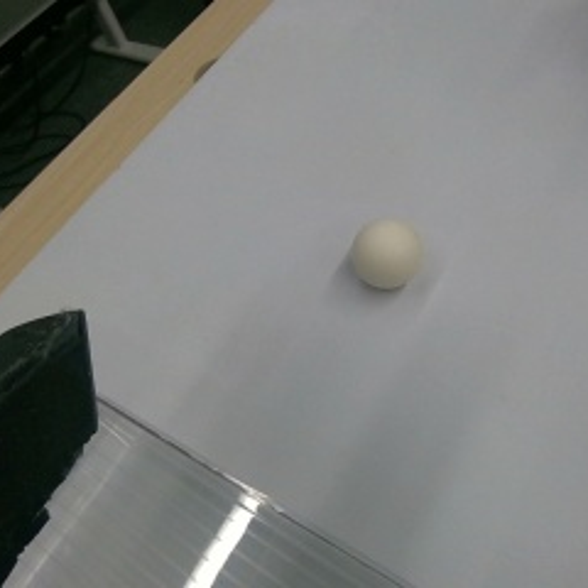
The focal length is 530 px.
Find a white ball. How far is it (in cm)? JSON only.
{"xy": [388, 243], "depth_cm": 29.1}
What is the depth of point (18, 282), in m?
0.382
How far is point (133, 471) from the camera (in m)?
0.288
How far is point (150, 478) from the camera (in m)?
0.284
